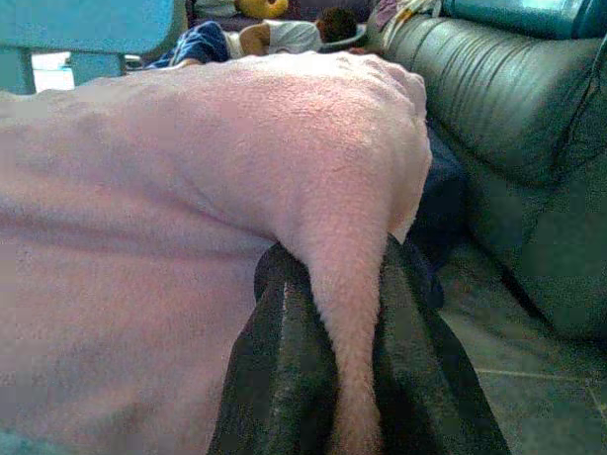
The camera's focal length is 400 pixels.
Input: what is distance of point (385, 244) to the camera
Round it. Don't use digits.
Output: seven centimetres
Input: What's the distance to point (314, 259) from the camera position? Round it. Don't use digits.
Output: seven centimetres
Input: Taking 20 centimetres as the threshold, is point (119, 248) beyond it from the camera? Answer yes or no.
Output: no
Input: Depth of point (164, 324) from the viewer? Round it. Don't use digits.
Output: nine centimetres
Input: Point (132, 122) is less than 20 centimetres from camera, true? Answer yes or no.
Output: yes
